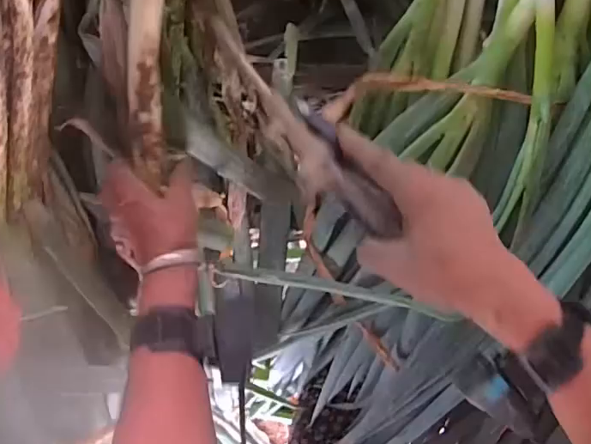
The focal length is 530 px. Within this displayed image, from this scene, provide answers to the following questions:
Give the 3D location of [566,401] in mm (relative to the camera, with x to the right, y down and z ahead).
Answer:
(185, 115, 305)

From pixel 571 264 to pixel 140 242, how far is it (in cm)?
37.0

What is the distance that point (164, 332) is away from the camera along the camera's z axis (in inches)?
14.82

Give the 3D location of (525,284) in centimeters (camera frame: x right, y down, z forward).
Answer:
(14.4, 3.7, 30.6)

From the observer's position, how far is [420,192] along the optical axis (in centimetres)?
33.6

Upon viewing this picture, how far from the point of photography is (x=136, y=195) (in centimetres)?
42.8

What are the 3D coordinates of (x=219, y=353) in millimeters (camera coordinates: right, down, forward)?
(-57, 101, 395)

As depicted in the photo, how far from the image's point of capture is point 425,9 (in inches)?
19.17

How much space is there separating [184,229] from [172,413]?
15.3 cm

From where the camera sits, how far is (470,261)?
31.1 cm

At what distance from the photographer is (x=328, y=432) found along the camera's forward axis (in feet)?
2.212

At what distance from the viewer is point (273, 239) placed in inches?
24.42

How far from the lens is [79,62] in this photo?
1.578 ft

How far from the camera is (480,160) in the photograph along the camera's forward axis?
47.3 centimetres
